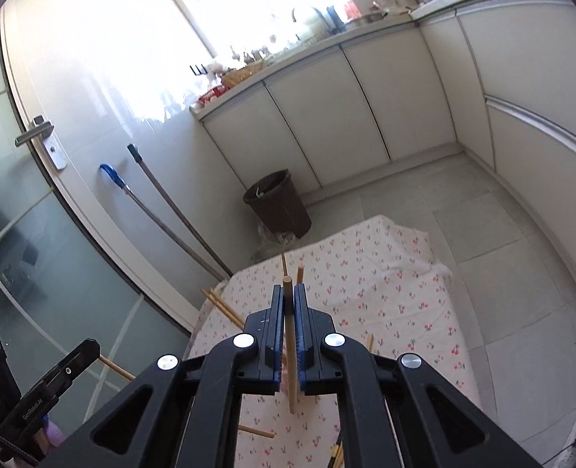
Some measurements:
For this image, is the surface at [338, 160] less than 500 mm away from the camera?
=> Nope
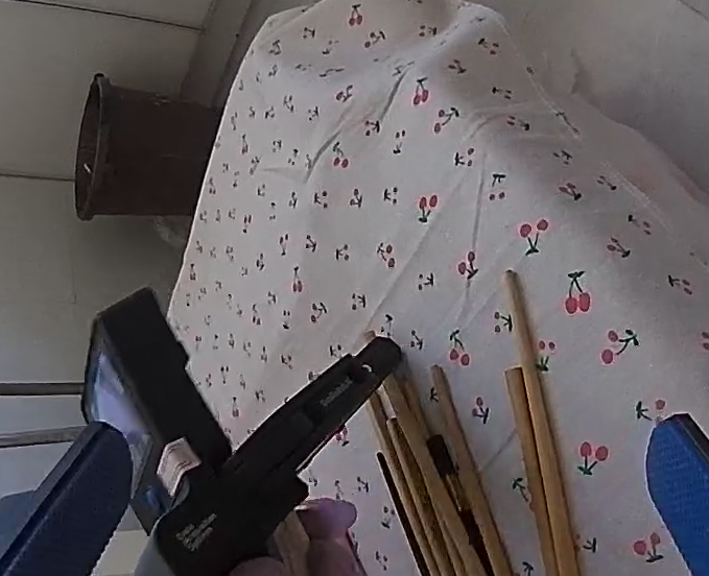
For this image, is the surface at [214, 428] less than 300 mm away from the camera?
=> Yep
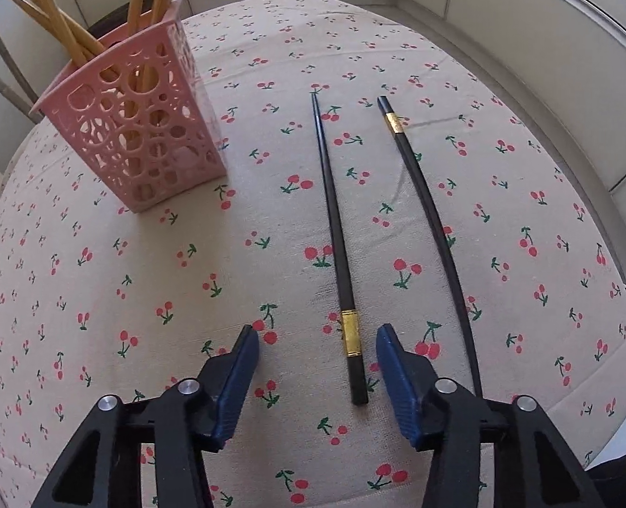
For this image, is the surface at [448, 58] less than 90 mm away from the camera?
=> Nope
